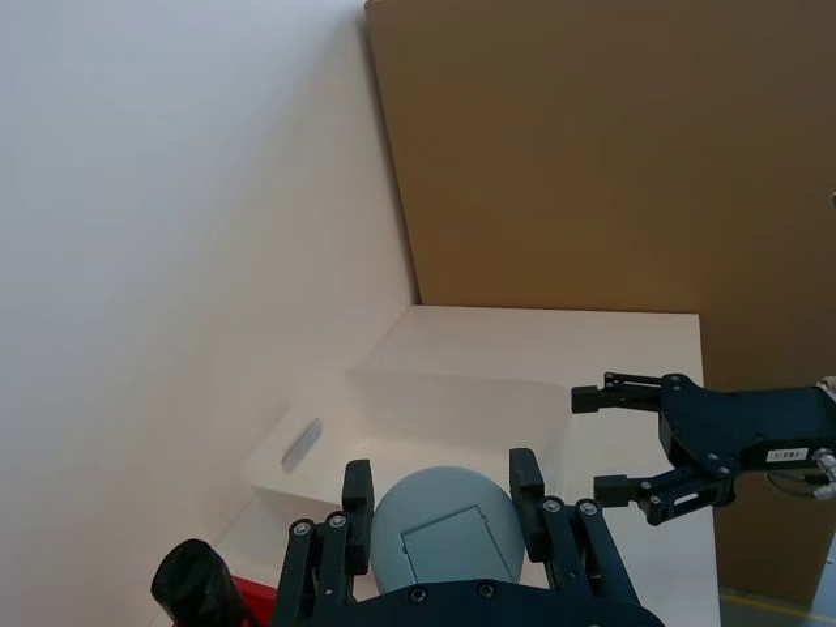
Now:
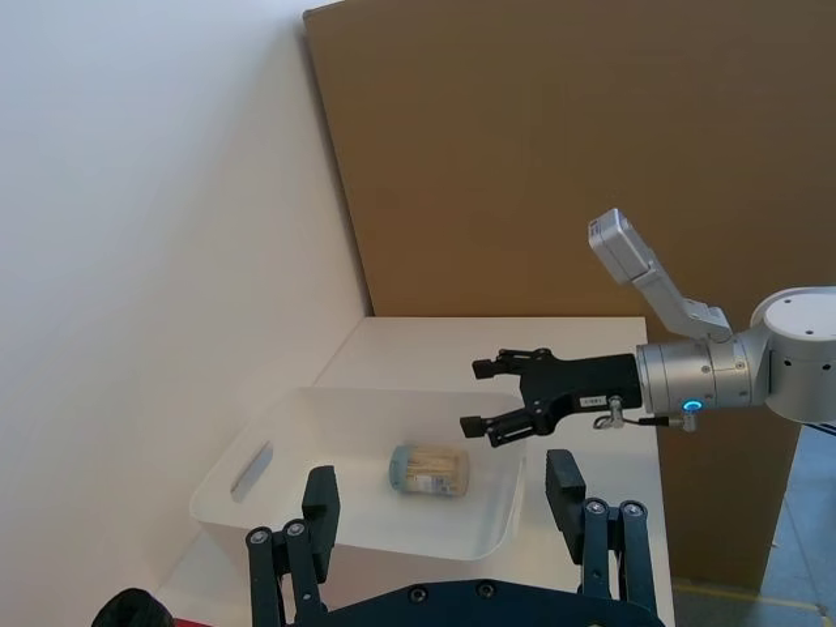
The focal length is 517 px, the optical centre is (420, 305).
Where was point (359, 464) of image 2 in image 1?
[404, 445]
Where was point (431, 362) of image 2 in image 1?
[477, 351]
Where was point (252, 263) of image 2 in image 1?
[308, 246]
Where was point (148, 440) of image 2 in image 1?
[207, 409]
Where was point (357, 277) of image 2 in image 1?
[406, 265]
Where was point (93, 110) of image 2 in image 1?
[170, 96]
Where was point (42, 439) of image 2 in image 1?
[116, 400]
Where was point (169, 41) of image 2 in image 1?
[239, 31]
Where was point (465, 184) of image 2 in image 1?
[518, 175]
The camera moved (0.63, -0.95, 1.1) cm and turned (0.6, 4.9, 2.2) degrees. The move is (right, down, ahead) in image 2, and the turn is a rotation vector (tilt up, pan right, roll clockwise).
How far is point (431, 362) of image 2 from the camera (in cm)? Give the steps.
In image 1: (477, 351)
Lens distortion: small
With the camera's turn undone = (477, 351) rotated by (-0.6, -4.9, -2.2) degrees = (434, 355)
Parallax in y = 355 - 362 = -7 px, too small to triangulate
Estimated depth ≈ 81.0 cm
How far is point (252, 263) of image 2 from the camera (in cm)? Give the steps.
In image 1: (308, 246)
Lens distortion: small
With the camera's turn undone = (308, 246) rotated by (-0.6, -4.9, -2.2) degrees = (259, 255)
Parallax in y = 255 - 263 = -8 px, too small to triangulate
Estimated depth ≈ 67.4 cm
